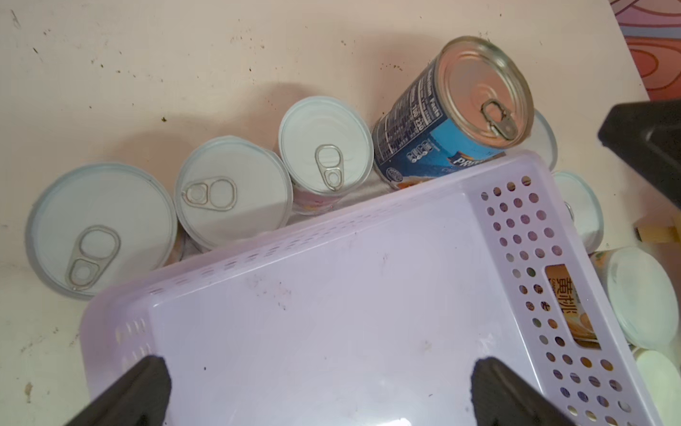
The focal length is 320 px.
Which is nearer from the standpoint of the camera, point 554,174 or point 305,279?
point 305,279

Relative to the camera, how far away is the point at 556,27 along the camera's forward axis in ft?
1.594

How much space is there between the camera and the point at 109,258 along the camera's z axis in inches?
6.80

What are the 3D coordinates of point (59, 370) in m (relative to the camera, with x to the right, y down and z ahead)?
(-0.182, 0.095, 0.200)

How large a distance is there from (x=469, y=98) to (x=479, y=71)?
0.028 metres

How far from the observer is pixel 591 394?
0.963 ft

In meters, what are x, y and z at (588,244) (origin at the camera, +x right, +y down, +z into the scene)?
(0.226, 0.026, 0.313)

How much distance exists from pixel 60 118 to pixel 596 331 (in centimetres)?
44.9

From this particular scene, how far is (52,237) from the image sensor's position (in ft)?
0.543

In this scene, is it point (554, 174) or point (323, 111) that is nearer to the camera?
point (323, 111)

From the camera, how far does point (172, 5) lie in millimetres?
278

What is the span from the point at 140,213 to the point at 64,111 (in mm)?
127

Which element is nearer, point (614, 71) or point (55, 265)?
point (55, 265)

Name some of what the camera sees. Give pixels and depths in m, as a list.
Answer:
- lilac basket (519, 259): 0.320 m
- blue-label can (445, 125): 0.227 m

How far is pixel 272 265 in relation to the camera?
10.32 inches

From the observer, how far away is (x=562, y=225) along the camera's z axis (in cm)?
27.9

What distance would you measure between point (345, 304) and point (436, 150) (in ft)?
0.455

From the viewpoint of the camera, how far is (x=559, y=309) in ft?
0.984
